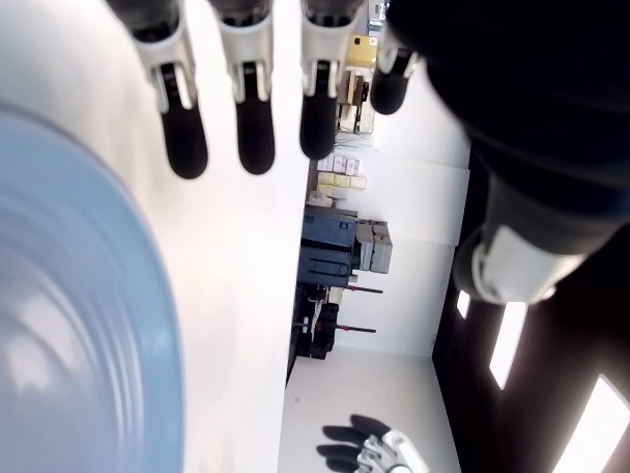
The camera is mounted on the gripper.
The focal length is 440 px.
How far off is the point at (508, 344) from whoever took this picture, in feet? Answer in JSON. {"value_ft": 11.1}
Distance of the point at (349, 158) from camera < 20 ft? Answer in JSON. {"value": true}
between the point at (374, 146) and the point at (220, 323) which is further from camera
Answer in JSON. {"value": "point at (374, 146)"}
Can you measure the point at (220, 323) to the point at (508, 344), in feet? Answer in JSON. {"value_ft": 12.0}
